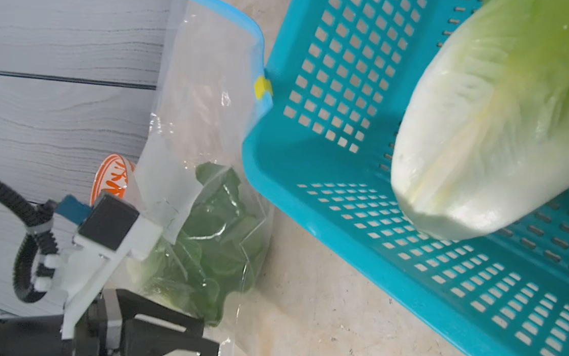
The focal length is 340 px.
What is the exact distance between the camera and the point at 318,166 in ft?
0.800

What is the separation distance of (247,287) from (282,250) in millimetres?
50

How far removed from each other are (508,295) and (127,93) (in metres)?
0.566

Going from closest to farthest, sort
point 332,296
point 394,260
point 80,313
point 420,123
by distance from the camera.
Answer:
point 394,260 → point 420,123 → point 80,313 → point 332,296

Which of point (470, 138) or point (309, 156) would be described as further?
point (309, 156)

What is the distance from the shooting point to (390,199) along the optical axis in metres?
0.226

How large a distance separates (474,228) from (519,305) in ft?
0.129

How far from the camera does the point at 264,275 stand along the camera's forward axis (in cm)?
35.8

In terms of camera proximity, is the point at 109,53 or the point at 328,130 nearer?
the point at 328,130

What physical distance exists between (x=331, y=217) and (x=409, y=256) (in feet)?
0.147

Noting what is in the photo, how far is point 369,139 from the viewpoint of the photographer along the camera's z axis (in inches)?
10.75

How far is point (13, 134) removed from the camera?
524mm

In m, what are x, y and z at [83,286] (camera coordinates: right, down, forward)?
(-0.129, 0.068, 0.239)

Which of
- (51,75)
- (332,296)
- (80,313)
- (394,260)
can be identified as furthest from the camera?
(51,75)

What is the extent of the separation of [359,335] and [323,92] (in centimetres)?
18.4

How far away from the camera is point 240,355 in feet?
1.188

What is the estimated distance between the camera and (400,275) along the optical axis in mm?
142

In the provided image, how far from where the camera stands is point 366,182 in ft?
0.815

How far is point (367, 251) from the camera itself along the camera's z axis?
0.155 meters

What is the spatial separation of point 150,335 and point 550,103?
0.265 metres

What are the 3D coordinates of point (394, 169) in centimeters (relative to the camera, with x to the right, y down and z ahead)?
(6.4, -0.4, 18.9)

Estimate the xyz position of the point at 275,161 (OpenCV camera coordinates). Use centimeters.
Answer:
(-0.4, -0.9, 22.8)

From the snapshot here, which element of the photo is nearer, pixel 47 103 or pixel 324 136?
pixel 324 136
